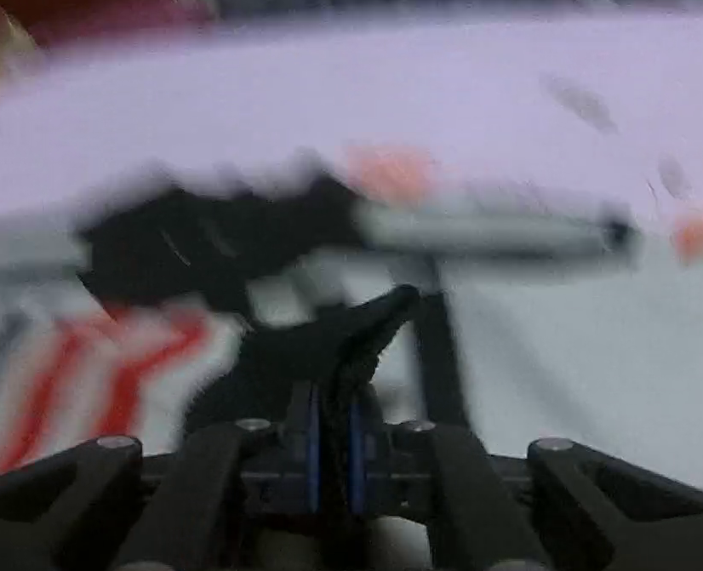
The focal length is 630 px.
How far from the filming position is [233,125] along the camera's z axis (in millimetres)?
372

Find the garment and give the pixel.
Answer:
(357, 342)

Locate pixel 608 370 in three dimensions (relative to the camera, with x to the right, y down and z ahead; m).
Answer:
(0.090, 0.031, 0.206)

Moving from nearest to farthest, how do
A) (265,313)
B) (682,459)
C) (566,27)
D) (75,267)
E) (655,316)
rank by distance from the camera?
1. (682,459)
2. (655,316)
3. (265,313)
4. (75,267)
5. (566,27)

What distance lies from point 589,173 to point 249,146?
188 mm

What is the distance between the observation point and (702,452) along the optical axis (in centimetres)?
17.5

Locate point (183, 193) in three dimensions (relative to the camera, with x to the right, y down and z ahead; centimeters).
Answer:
(-9.0, -4.9, 32.7)

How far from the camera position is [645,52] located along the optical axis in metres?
0.363

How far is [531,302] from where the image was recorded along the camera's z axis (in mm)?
235

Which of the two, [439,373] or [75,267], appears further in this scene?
[75,267]

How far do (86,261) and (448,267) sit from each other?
0.178 metres

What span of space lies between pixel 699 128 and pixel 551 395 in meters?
0.198

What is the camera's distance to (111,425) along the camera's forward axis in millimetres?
200

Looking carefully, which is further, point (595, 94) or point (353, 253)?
point (595, 94)

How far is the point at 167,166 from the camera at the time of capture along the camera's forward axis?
350 mm

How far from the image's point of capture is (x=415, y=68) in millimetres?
390

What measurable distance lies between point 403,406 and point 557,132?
184 millimetres

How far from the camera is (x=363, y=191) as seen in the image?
0.304 metres
